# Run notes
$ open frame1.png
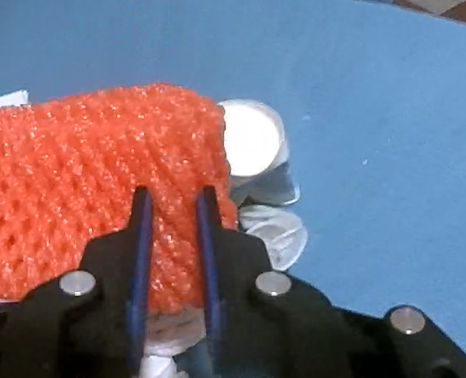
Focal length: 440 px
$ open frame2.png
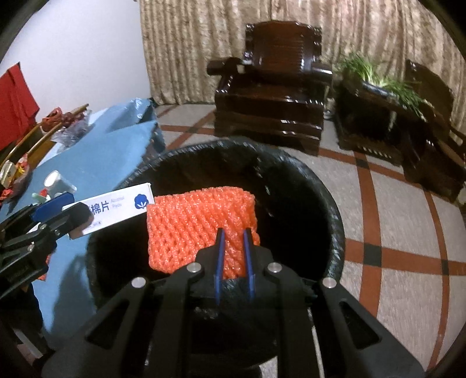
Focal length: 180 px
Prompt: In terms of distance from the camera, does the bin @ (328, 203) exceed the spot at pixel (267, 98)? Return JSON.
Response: {"result": false}

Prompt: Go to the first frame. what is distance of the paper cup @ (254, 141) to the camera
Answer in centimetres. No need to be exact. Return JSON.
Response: {"result_cm": 23}

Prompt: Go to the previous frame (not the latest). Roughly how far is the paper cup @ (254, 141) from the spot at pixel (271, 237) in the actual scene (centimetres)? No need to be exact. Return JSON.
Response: {"result_cm": 5}

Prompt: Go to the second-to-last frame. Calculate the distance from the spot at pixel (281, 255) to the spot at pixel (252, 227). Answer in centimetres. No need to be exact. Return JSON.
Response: {"result_cm": 2}

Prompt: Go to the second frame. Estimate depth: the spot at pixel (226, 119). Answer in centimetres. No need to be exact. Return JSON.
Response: {"result_cm": 125}

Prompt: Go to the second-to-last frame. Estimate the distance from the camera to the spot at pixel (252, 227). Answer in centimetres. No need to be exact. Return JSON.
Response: {"result_cm": 24}

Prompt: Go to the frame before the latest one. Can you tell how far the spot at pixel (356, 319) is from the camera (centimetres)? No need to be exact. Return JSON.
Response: {"result_cm": 8}

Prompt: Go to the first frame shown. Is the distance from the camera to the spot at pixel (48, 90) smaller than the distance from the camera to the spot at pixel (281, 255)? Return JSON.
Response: {"result": false}

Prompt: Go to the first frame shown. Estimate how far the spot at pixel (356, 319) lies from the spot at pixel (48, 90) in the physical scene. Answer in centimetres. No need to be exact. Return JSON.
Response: {"result_cm": 39}

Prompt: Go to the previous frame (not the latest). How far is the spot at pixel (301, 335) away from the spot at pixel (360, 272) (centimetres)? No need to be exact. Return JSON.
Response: {"result_cm": 20}

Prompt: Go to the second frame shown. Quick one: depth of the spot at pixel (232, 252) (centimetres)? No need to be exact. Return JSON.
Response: {"result_cm": 11}

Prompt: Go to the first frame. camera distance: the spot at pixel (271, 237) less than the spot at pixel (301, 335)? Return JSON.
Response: {"result": false}

